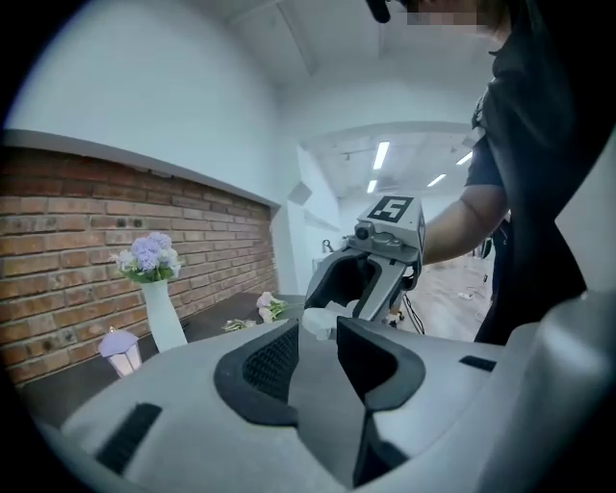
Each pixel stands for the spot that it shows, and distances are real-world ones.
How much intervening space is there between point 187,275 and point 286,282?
89.9 centimetres

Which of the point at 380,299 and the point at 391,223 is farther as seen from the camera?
the point at 391,223

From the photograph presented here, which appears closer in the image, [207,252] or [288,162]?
[207,252]

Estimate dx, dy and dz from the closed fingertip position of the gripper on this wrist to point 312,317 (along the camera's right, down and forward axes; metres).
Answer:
(-0.008, 0.010, 0.016)

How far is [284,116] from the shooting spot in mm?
1321

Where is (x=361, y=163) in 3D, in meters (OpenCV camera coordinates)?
(1.232, -2.133, 3.254)

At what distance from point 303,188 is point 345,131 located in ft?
2.442

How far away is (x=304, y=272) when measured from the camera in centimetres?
152.8

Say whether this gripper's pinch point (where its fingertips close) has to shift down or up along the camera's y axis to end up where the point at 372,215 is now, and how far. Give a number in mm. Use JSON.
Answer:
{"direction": "up", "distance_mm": 98}

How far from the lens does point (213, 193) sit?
74.9 centimetres

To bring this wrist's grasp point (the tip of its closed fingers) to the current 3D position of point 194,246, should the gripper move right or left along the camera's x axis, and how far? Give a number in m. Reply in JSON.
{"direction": "left", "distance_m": 0.611}

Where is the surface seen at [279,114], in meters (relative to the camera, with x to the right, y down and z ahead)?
(-0.390, -1.589, 1.340)

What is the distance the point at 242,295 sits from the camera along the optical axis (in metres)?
0.847

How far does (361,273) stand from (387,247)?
0.048 meters

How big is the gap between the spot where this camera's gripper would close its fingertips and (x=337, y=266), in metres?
0.084

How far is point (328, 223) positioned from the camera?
3621mm

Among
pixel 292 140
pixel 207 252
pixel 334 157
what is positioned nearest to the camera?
pixel 207 252

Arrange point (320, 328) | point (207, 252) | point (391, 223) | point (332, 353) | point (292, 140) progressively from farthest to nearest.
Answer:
point (292, 140) → point (207, 252) → point (332, 353) → point (391, 223) → point (320, 328)

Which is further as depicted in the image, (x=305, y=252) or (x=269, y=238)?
(x=305, y=252)

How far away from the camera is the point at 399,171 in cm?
359.1

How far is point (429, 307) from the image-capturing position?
63.81 inches

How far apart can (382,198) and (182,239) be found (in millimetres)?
820

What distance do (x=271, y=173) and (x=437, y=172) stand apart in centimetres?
502.3

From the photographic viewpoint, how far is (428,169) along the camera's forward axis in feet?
10.882

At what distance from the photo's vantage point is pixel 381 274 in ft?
0.464

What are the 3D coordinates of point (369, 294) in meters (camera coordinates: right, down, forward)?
(0.053, 0.044, 0.128)

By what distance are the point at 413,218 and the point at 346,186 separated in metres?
4.943
